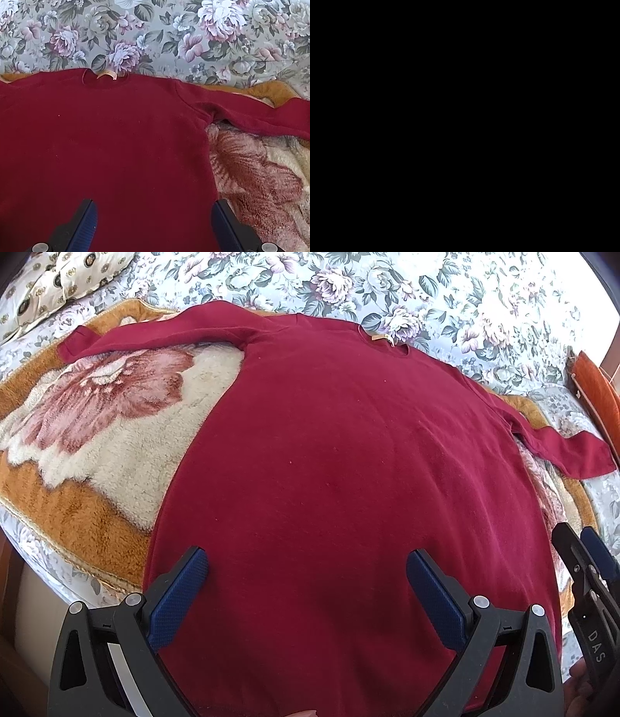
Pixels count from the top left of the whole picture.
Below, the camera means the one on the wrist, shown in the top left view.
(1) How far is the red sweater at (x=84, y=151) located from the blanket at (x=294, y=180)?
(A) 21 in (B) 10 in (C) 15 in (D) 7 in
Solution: (B)
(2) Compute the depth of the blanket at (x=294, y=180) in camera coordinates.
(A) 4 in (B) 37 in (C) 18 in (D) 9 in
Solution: (D)
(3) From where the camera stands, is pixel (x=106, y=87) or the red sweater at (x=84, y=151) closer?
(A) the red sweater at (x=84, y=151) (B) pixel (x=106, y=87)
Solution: (A)
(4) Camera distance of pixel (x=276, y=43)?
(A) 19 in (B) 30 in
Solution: (A)
